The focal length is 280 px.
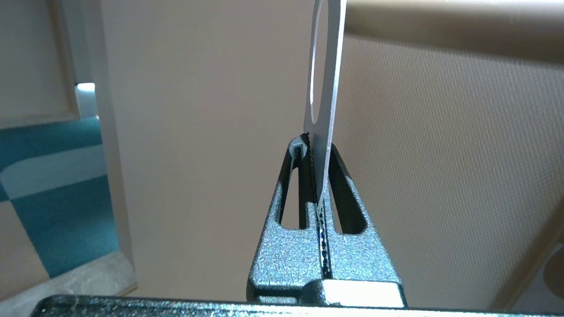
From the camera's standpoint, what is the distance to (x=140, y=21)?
17.42 inches

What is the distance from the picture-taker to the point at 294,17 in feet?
0.685

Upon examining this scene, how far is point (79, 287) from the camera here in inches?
42.52

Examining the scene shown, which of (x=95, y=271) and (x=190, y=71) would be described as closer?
(x=190, y=71)

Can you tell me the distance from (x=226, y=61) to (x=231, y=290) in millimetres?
301

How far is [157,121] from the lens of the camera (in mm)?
476

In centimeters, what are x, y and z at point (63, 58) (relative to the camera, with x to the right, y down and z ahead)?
(-191.7, -89.6, 247.5)

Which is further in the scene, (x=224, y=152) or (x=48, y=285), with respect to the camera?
(x=48, y=285)

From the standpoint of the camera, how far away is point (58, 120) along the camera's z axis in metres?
2.429

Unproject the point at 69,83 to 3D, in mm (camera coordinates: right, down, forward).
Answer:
(-1923, -701, 2550)

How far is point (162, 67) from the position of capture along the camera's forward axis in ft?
1.356

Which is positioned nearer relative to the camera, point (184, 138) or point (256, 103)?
point (256, 103)

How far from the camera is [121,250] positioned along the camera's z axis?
4.025 ft

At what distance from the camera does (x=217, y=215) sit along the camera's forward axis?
14.76 inches

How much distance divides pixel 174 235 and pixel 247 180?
0.317 metres

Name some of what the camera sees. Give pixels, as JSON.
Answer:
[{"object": "sign", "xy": [324, 101]}]

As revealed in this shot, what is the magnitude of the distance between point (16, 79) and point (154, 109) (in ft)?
8.657

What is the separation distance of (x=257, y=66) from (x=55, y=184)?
192.1 cm
